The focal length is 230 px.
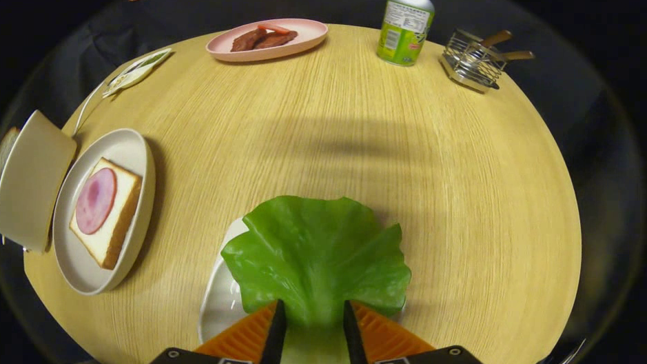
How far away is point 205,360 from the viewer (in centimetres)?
5.0

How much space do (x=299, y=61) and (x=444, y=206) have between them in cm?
28.2

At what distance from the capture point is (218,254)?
15.4 centimetres

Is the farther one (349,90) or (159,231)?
(349,90)

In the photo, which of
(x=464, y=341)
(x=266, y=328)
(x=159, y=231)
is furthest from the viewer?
(x=159, y=231)

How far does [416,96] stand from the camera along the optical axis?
0.801 ft

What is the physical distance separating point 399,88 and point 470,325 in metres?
0.299

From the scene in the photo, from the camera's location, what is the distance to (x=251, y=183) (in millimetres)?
185

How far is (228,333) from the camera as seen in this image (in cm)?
8.1

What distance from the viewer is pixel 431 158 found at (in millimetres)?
198

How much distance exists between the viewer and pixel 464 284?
5.54 inches

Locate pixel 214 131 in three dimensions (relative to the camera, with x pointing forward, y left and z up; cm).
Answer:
(21.6, 11.3, 6.5)

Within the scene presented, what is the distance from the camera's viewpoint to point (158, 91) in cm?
26.8

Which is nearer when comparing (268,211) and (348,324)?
(348,324)

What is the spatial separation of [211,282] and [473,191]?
0.809 ft

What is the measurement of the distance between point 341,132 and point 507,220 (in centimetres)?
19.5

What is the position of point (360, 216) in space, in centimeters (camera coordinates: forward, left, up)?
(14.8, -2.5, -2.6)

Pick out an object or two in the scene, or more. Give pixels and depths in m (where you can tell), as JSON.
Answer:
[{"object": "white tray", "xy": [216, 302], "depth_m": 0.134}, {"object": "counter", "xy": [433, 185], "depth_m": 0.184}, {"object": "bread slice", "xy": [4, 151]}]
